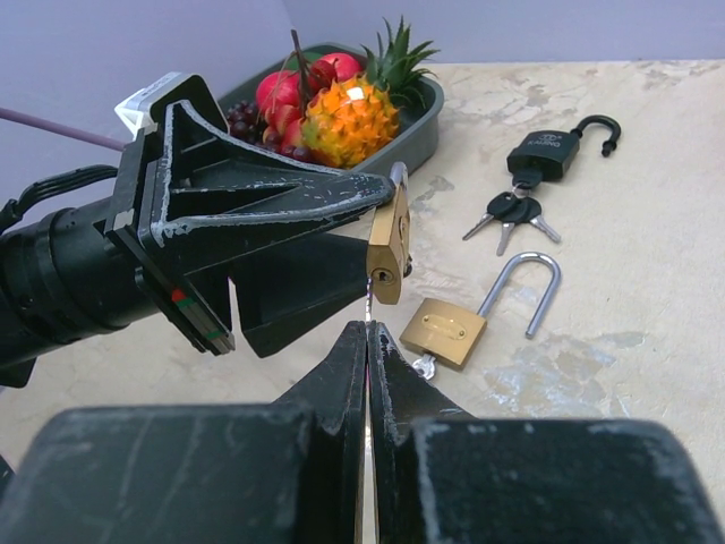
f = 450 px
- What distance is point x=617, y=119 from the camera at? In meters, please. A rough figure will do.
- 0.46 meters
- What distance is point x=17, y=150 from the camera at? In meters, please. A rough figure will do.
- 0.49 meters
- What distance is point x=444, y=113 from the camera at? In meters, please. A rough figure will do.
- 0.57 meters
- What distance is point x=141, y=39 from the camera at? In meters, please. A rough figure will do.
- 0.57 meters
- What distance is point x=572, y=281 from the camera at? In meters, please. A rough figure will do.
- 0.36 meters
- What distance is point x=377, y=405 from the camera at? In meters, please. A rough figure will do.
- 0.08 meters
